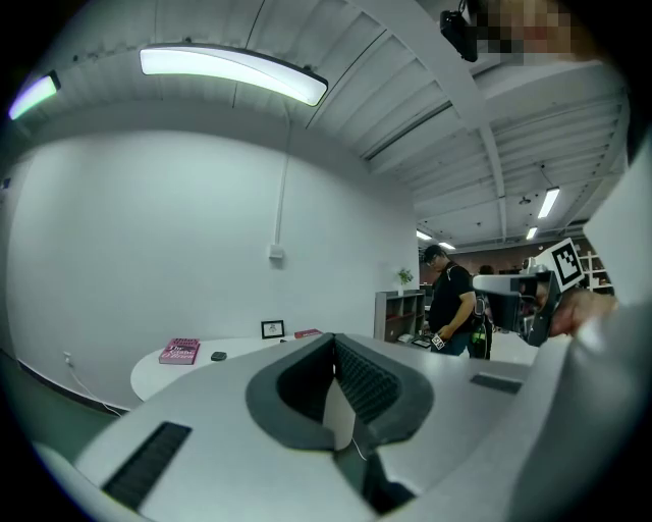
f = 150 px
Compare the depth of the point at (378, 146) and the point at (213, 230); which is closer to the camera?
[A] the point at (213, 230)
[B] the point at (378, 146)
[A] the point at (213, 230)
Give the 3D distance separating the point at (331, 132) and the point at (213, 230).
[A] 2.57m
[B] 1.43m
[C] 4.62m
[D] 0.80m
[B] 1.43m
closer one? the point at (331, 132) / the point at (419, 219)
[A] the point at (331, 132)
[B] the point at (419, 219)
[A] the point at (331, 132)
Estimate depth: the point at (417, 310).
[A] 5.14m
[B] 3.62m
[C] 1.79m
[D] 2.55m
[C] 1.79m
depth from camera for the point at (387, 219)
[A] 2.62m
[B] 1.74m
[B] 1.74m
How far apart, point to point, are the point at (387, 219) and the point at (419, 219)?
[A] 1.45m
[B] 2.20m
[B] 2.20m
